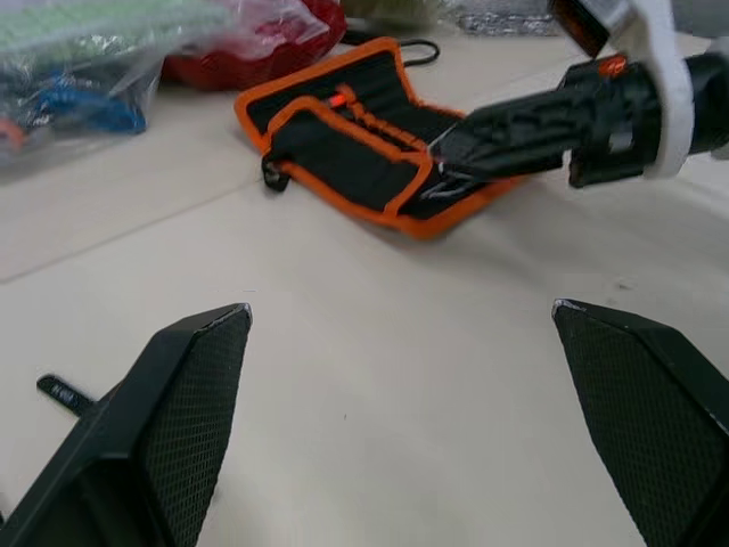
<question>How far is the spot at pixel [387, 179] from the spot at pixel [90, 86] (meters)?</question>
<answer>Approx. 0.257 m.</answer>
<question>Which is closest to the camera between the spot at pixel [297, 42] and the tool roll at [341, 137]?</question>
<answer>The tool roll at [341, 137].</answer>
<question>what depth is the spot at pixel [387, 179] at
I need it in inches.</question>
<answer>Approx. 12.6 in.</answer>
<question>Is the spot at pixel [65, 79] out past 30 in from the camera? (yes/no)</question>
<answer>No.</answer>
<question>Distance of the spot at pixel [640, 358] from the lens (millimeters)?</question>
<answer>Approx. 72 mm.</answer>
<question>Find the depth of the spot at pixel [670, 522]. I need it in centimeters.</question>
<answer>Approx. 6.5 cm.</answer>
